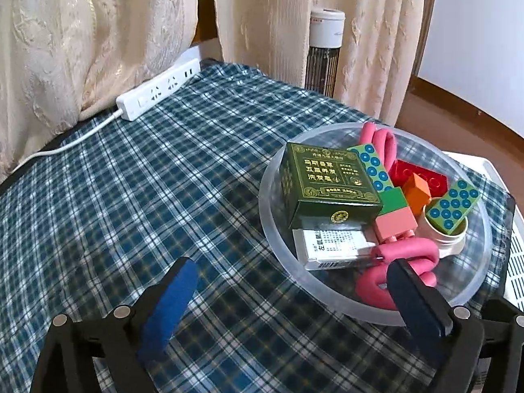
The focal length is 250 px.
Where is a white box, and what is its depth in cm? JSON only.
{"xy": [334, 249], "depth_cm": 17.5}
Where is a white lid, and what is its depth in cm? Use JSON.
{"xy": [446, 239], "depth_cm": 18.6}
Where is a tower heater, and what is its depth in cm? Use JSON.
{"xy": [324, 48], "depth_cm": 57.0}
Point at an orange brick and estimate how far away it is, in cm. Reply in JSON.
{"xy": [418, 194], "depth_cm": 20.4}
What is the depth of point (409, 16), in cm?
94.1
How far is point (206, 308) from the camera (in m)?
0.168
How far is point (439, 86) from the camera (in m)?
2.017
